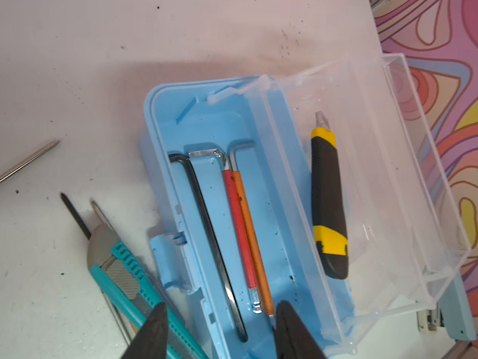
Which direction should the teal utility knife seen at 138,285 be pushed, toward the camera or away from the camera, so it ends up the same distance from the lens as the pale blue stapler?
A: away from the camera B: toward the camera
A

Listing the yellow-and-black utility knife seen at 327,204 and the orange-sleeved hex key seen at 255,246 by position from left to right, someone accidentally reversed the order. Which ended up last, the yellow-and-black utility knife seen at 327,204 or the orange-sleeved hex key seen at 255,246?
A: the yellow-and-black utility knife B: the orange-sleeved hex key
B

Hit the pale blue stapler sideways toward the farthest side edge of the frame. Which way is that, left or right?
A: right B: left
B

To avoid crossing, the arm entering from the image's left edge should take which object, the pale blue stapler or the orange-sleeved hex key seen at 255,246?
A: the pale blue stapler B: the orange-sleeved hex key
B

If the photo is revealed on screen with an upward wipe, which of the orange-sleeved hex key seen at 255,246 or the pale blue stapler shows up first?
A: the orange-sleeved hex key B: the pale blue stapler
B

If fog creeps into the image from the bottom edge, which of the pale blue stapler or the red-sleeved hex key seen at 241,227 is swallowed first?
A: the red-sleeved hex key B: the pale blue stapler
B

